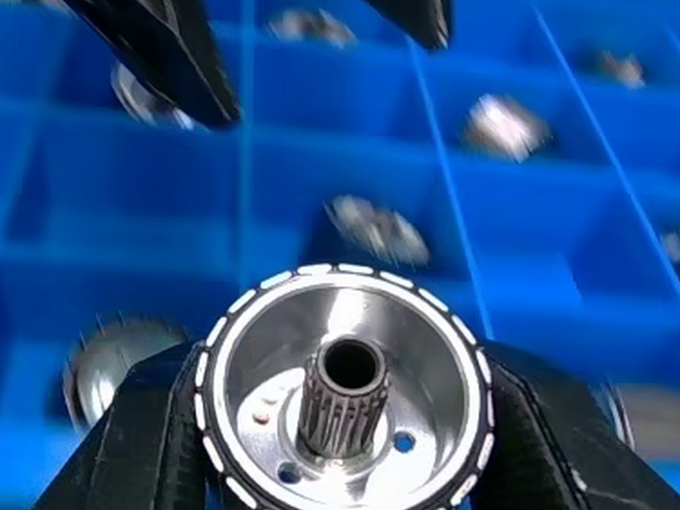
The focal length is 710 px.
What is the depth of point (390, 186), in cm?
19.6
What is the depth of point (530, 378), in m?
0.08
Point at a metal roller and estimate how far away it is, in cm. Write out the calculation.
Location: (345, 394)
Edge pixels: (212, 464), (488, 369)
Size in the image = √((488 - 212)² + (464 - 369)²) = 292 px
Actual size ≈ 3.4 cm
Distance = focal length · actual size / size in the image = 710 · 3.4 / 292 = 8.3 cm
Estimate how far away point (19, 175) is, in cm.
17.3
